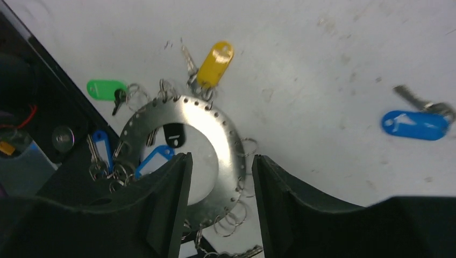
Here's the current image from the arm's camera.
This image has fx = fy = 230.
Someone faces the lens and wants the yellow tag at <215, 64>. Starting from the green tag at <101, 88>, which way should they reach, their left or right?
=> Left.
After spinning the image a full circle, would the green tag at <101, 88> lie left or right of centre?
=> Left.
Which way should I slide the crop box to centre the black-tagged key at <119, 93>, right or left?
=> Left.
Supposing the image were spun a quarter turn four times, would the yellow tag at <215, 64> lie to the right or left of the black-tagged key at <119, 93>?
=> Right.
